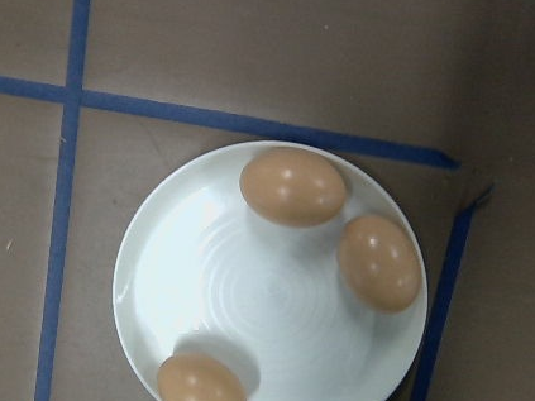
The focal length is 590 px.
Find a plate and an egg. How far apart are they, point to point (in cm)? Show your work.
Plate: pixel (227, 283), depth ≈ 35.5 cm
Egg: pixel (291, 185), depth ≈ 30.9 cm
Difference in the image plane ≈ 6.7 cm
Depth difference = 35.5 - 30.9 = 4.6 cm
Straight-line distance = √(difference in the image plane² + depth difference²) = √(6.7² + 4.6²) = 8.1 cm
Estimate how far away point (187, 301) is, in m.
0.36
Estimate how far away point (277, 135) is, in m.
0.34
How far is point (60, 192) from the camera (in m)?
0.35
